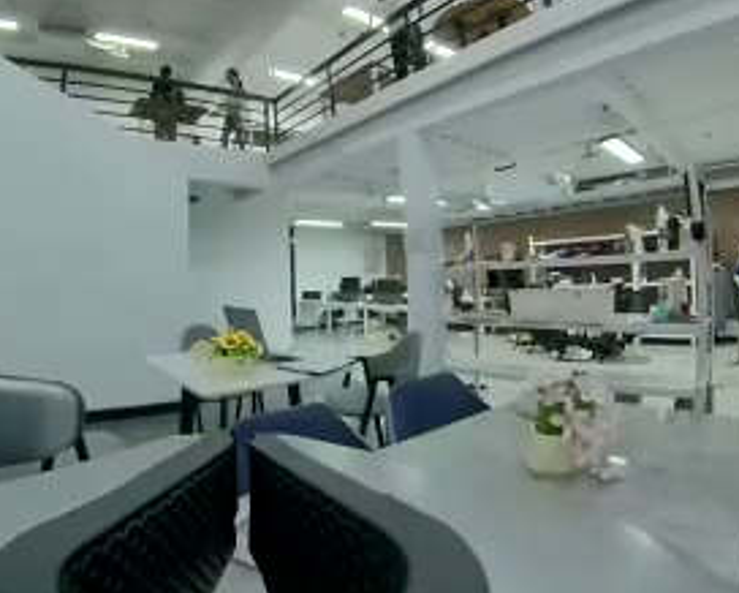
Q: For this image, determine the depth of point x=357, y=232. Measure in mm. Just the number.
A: 7036
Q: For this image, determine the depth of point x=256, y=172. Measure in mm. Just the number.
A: 4890
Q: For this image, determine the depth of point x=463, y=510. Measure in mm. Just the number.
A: 647
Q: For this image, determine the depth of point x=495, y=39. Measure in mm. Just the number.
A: 2650
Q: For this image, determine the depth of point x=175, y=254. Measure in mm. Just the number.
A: 3003
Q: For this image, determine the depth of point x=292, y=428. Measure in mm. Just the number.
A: 886
